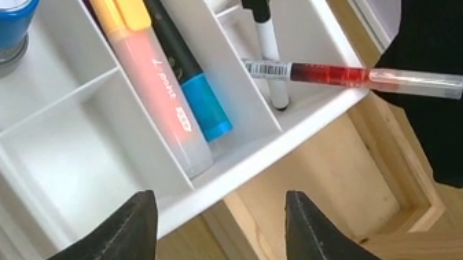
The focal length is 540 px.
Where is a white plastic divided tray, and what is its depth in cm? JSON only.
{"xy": [35, 153], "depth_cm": 24.0}
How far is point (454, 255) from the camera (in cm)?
43.8
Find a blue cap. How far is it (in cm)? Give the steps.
Position in the image: (215, 123)
Edge pixels: (192, 78), (221, 136)
Size in pixels = √((221 − 192)² + (136 − 78)²) = 65 px
True size ≈ 3.2 cm
Distance = focal length × true size ÷ size in pixels = 540 × 3.2 ÷ 65 = 26.6 cm
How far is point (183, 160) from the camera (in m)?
0.254
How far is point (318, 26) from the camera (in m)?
0.276
